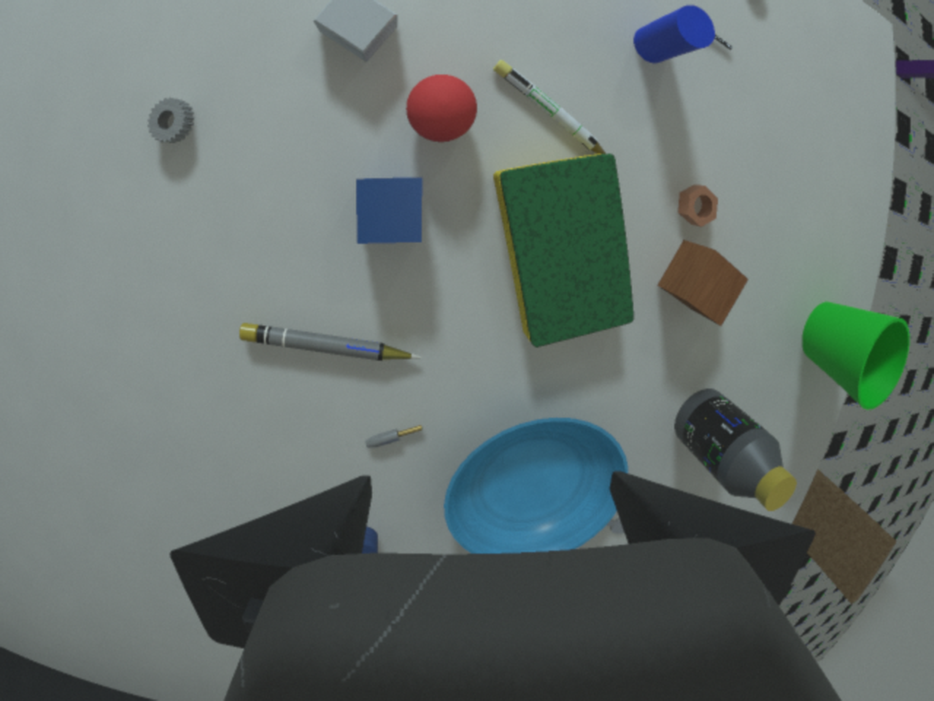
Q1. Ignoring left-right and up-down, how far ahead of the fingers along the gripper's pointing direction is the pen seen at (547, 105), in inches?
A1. roughly 7 in

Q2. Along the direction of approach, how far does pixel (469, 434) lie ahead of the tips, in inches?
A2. roughly 8 in

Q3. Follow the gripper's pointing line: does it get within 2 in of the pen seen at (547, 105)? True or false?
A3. false

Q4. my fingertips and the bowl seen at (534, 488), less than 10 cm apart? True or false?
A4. false

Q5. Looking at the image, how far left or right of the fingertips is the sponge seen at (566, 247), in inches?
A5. 2 in to the right

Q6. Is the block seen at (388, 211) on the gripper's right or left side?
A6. left

